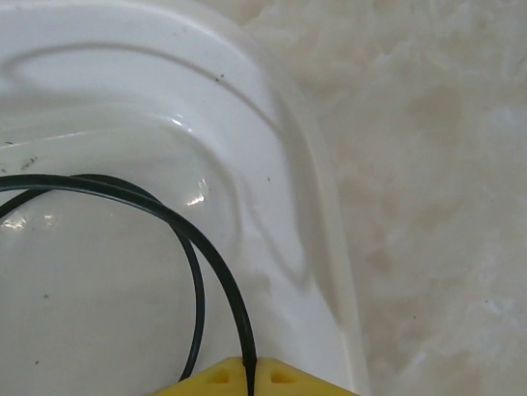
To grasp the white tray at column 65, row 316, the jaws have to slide left.
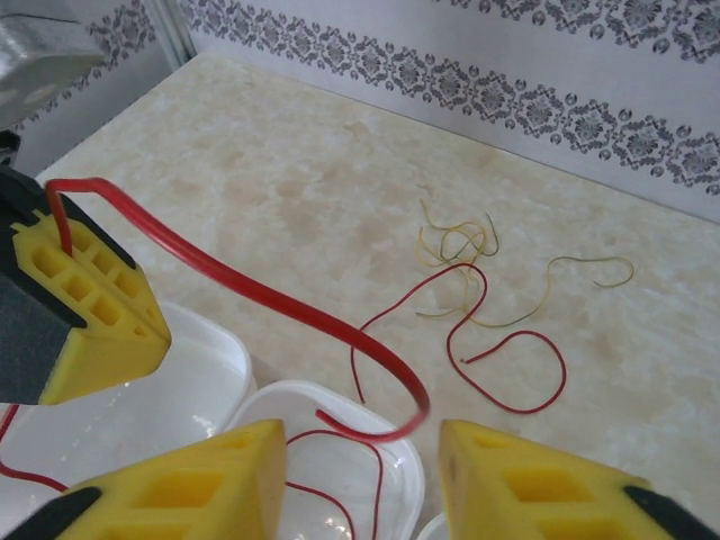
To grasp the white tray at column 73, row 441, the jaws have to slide left.
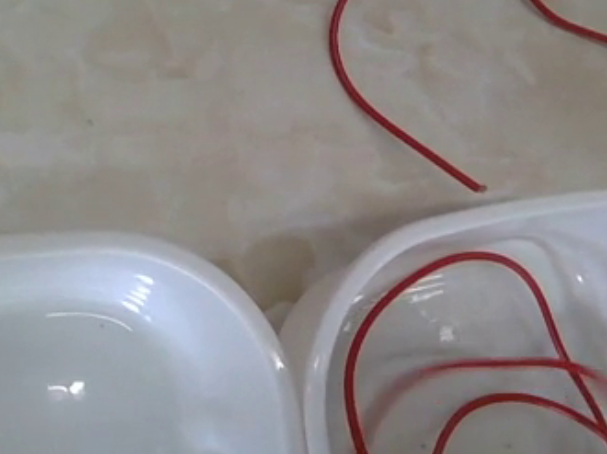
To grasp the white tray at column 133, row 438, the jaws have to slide left.
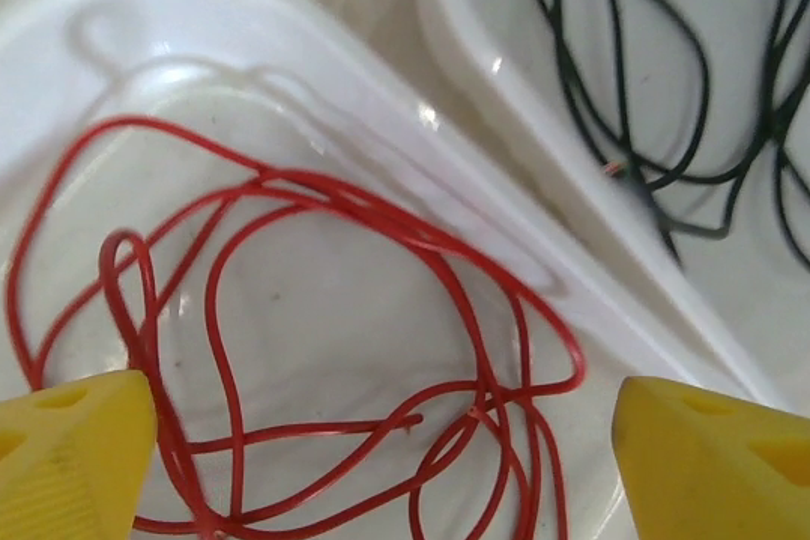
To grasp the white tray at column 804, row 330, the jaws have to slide right.
